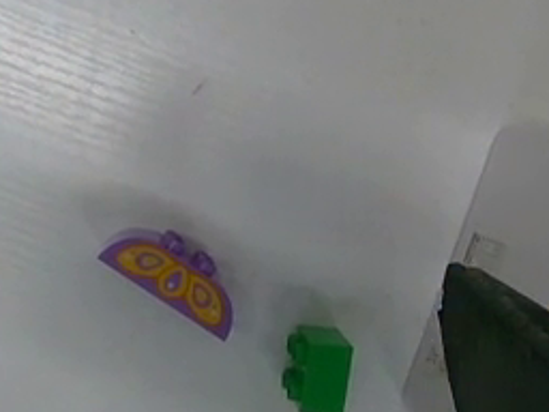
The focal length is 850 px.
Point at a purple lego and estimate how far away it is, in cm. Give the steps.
Position in the image: (164, 262)
Endpoints: (120, 234), (230, 306)
Size in the image = √((230 - 120)² + (306 - 234)²) = 131 px
Physical size ≈ 5.4 cm
Distance from the camera = focal length · physical size / size in the image = 850 · 5.4 / 131 = 35.0 cm
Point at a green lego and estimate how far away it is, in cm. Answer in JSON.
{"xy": [320, 352], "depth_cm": 35.6}
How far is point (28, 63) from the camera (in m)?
0.365
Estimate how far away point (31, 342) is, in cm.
37.4
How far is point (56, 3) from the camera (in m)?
0.365
